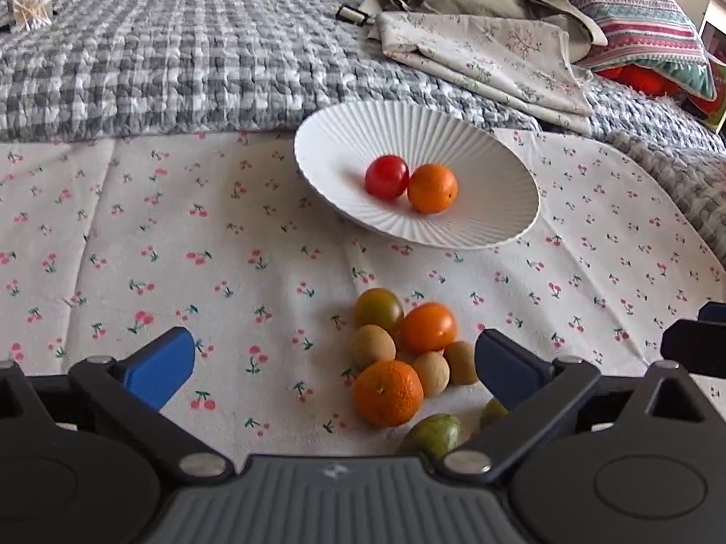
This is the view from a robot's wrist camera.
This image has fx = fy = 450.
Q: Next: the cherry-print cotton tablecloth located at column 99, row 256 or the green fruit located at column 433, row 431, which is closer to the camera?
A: the green fruit
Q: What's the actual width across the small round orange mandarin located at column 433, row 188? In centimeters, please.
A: about 4.3 centimeters
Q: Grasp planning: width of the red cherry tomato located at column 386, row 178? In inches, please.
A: about 1.4 inches
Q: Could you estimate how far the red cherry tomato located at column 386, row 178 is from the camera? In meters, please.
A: about 0.364 meters
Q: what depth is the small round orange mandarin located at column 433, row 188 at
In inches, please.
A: about 14.0 inches
